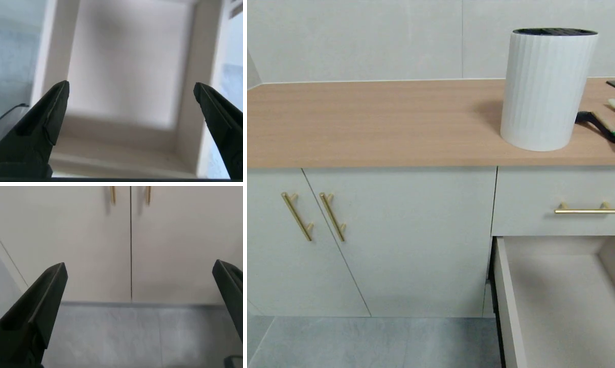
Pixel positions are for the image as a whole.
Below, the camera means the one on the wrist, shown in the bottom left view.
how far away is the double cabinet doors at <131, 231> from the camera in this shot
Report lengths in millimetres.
It's about 561 millimetres away.
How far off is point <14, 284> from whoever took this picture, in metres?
0.730 metres, roughly.
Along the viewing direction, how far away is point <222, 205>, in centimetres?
Its depth is about 49.2 centimetres.
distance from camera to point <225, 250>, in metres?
It's about 0.597 metres away.
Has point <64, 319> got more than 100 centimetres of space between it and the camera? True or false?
False
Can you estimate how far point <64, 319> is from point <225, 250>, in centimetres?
Roughly 67.6 centimetres in a straight line.
